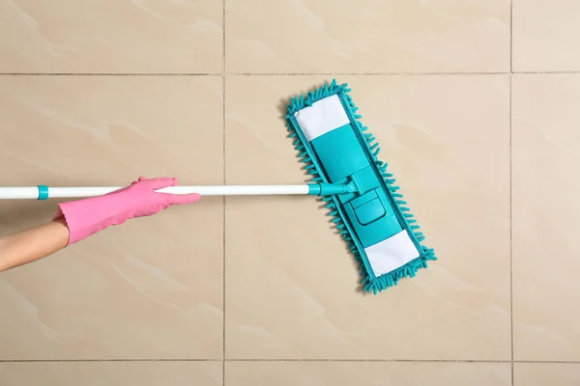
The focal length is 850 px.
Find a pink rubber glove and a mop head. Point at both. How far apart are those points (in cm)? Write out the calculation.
Pink rubber glove: at (119, 206), depth ≈ 156.0 cm
Mop head: at (371, 179), depth ≈ 184.6 cm
Difference across the image ≈ 49.2 cm
Depth difference = 184.6 - 156.0 = 28.6 cm
Straight-line distance = sqrt(difference across the image^2 + depth difference^2) = sqrt(49.2^2 + 28.6^2) = 56.9 cm
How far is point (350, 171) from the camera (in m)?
1.842
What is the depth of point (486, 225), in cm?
189.1
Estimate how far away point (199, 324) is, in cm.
190.6
